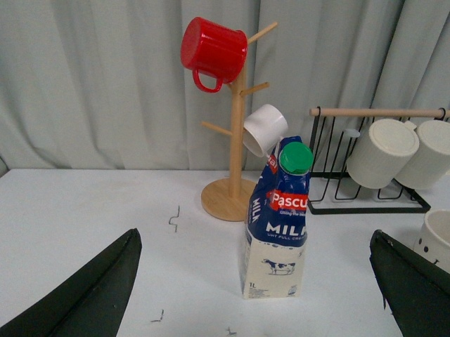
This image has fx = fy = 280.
If a sheet slid horizontally across the camera's lens and covered the green cap seen at (296, 157) before the wooden mug tree, which side did it come in from, right or left?
right
Which way should I push the wooden mug tree to get it closer to the green cap seen at (296, 157): left or right, from the camera's view?
right
First claim: the green cap seen at (296, 157) is nearer the camera than the wooden mug tree. Second claim: the wooden mug tree is nearer the camera than the green cap seen at (296, 157). Which is true, the second claim or the first claim?
the first claim
